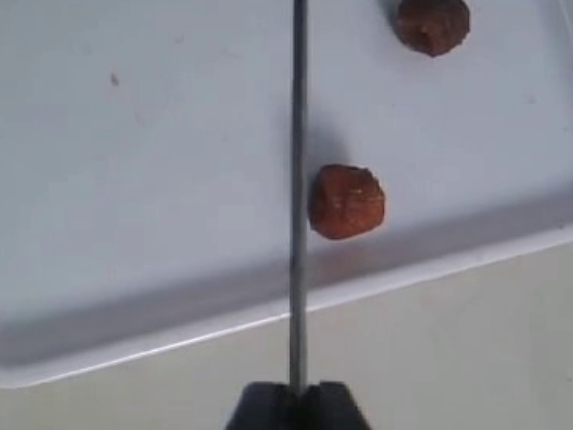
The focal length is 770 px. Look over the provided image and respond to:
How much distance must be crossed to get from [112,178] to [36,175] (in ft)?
0.076

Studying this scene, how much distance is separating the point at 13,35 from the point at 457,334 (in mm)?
181

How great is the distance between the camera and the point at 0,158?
24.6cm

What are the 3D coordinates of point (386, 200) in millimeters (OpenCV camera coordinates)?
(35, -5, 275)

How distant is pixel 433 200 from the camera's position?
278 mm

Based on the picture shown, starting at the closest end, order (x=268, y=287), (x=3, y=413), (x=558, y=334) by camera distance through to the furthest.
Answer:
1. (x=3, y=413)
2. (x=268, y=287)
3. (x=558, y=334)

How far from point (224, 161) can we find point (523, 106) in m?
0.118

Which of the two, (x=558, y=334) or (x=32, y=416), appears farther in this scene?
(x=558, y=334)

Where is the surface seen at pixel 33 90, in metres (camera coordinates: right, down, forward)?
(-0.081, -0.040, 0.252)

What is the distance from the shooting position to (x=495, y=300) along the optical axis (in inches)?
11.04

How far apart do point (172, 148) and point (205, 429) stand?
3.63 inches

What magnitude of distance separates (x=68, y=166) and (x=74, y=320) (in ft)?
0.162

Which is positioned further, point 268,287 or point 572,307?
point 572,307

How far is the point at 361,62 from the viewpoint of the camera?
0.282m

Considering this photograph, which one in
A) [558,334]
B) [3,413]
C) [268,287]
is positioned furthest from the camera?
[558,334]

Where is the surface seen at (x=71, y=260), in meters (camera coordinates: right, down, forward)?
(-0.068, 0.014, 0.246)

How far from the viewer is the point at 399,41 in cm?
28.7

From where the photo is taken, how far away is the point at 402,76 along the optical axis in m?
0.285

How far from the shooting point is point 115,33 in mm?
262

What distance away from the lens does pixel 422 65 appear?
288 millimetres

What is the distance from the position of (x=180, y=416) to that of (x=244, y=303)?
0.041m

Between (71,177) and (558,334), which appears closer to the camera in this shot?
(71,177)

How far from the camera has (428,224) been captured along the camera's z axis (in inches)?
10.85
